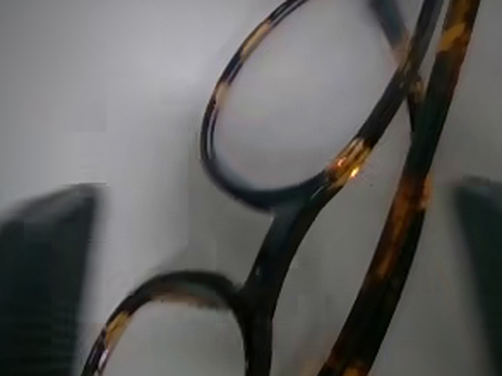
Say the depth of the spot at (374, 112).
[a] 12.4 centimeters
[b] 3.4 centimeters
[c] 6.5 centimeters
a
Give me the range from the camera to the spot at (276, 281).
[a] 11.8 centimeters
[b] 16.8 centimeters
a
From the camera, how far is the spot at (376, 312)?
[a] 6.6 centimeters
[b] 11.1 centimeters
b
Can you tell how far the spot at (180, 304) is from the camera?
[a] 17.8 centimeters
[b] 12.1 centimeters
b
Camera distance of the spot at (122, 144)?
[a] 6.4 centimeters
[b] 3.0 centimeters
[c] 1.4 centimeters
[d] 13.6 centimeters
d
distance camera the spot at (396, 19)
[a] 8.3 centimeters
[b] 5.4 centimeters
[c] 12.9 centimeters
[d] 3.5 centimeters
c
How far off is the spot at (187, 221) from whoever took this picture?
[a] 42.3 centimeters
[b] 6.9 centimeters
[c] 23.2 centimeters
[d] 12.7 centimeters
d
